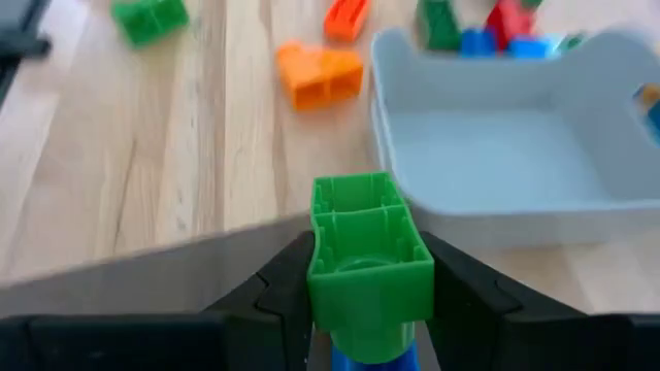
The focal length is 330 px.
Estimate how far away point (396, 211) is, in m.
0.11
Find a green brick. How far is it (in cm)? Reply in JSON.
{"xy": [147, 19], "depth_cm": 31.1}
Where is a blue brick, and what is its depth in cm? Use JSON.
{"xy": [477, 39], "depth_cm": 31.6}
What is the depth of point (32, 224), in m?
0.23
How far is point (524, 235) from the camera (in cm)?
19.9
